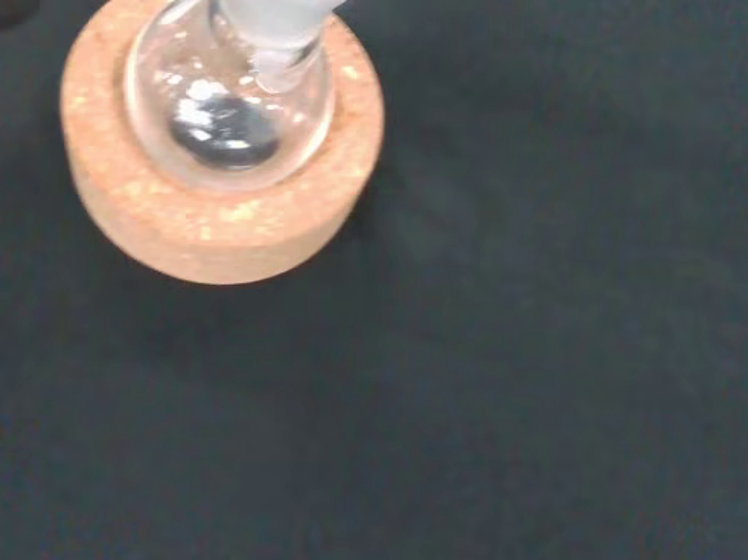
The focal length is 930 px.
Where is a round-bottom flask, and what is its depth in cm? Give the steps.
Position in the image: (229, 81)
Opposite edges: (148, 25), (325, 64)
Size in pixels = √((325 − 148)² + (64 − 25)²) = 181 px
Physical size ≈ 4.2 cm
Depth = focal length × physical size / size in pixels = 930 × 4.2 / 181 = 21.6 cm
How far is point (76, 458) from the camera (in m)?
0.22
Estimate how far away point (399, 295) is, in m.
0.25
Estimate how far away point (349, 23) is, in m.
0.28
